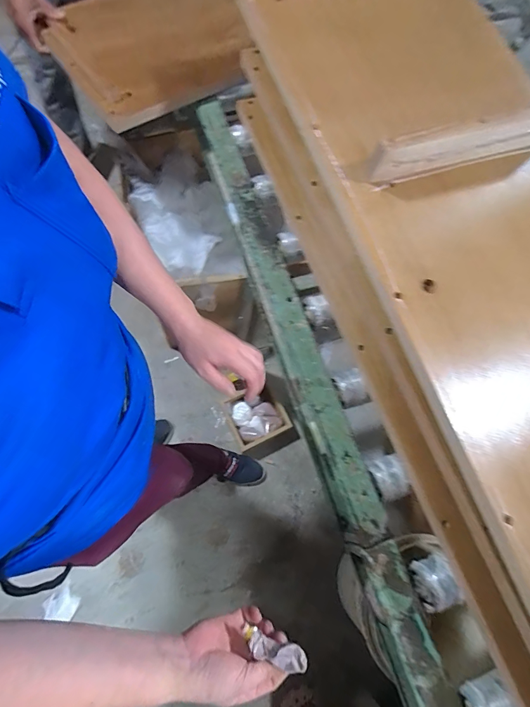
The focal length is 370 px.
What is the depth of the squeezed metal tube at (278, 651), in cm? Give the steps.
Opposite edges: (243, 635), (307, 664)
True span ~ 7.4 cm
Span in pixels = sqrt((307 - 243)**2 + (664 - 635)**2) = 70 px
Distance = focal length * true span / span in pixels = 370 * 7.4 / 70 = 39.1 cm
